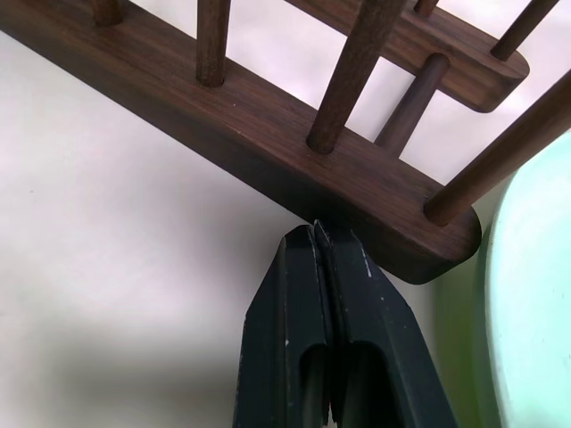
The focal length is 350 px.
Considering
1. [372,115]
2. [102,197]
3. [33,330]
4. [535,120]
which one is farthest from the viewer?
[372,115]

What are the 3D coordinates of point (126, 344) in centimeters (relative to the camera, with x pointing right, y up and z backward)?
(-4.1, -3.4, -9.2)

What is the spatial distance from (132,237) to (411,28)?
154mm

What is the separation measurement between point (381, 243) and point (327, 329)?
0.144 feet

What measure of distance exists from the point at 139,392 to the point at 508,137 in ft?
0.336

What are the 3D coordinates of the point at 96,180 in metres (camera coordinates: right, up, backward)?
(-0.059, 0.010, -0.111)

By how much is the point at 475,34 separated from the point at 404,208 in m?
0.130

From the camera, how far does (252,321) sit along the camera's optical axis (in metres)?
0.063

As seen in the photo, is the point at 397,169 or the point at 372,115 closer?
the point at 397,169

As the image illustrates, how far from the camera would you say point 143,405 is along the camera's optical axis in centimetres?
8.6

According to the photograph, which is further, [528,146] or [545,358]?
[545,358]

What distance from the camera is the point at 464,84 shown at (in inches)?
6.69

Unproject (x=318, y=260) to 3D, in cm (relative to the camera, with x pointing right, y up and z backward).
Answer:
(0.8, -1.0, -7.6)

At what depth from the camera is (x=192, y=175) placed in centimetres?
11.9

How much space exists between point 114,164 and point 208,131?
0.034m

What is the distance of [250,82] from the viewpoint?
11.1 cm

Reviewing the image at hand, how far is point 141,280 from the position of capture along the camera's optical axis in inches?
3.94

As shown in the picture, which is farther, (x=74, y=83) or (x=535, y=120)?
(x=74, y=83)

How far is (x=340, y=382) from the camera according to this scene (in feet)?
0.202

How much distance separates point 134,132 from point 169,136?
12mm

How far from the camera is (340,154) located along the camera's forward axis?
101 mm

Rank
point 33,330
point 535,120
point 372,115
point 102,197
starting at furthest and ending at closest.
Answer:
1. point 372,115
2. point 102,197
3. point 33,330
4. point 535,120

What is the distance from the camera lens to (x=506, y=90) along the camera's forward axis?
16.6 centimetres
